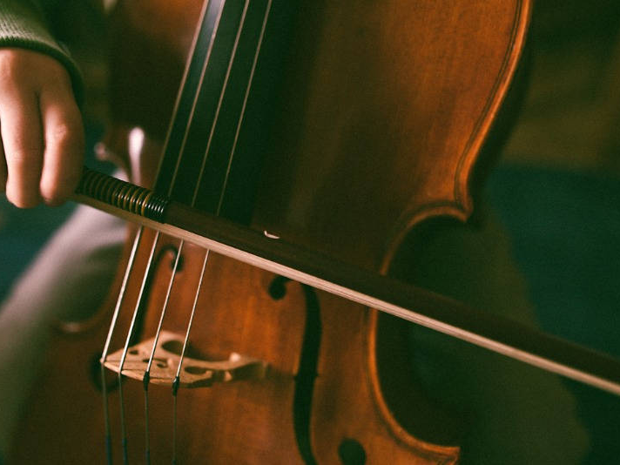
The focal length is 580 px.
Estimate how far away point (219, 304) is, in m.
0.31
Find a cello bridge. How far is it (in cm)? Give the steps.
Position in the image: (190, 364)
Edges: (106, 357), (265, 373)
Span in the image = sqrt((265 - 106)^2 + (373 - 357)^2) = 160 px
Actual span ≈ 7.8 cm
Distance = focal length * actual span / span in the image = 580 * 7.8 / 160 = 28.3 cm
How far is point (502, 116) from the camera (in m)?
0.29
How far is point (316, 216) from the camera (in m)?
0.31
